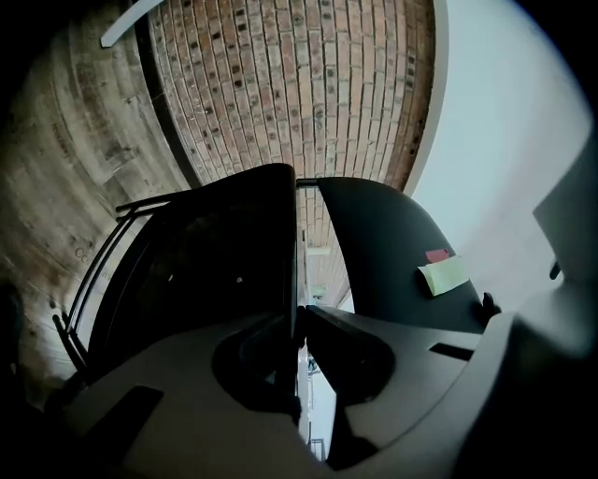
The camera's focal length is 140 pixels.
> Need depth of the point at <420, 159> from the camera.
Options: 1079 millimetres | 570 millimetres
570 millimetres
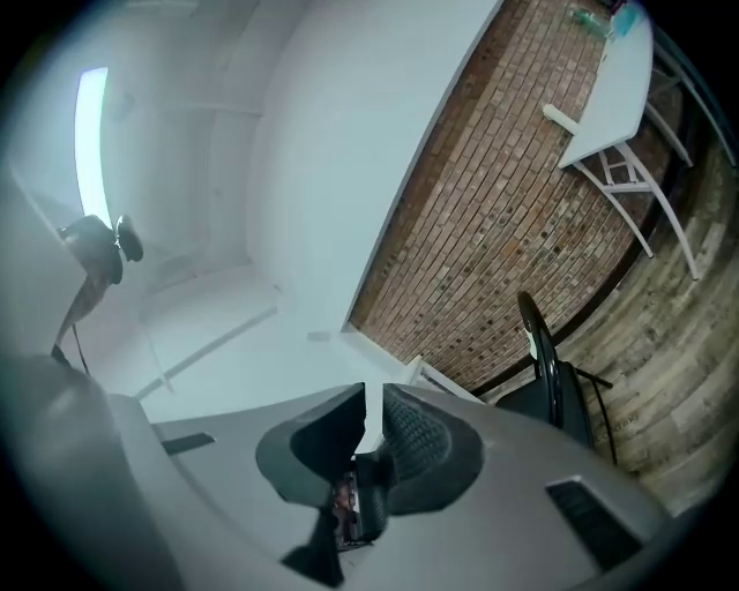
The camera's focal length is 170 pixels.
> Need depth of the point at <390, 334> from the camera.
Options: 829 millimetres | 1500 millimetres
1500 millimetres
